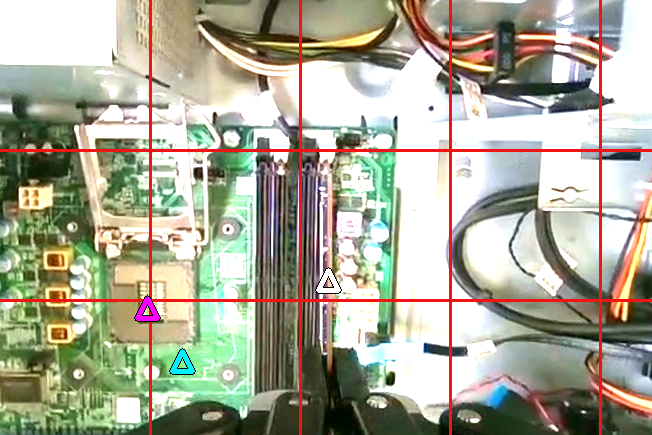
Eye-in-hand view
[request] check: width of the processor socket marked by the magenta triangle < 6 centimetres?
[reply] yes
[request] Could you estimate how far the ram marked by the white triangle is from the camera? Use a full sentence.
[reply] The ram marked by the white triangle is at a depth of 26.4 centimetres.
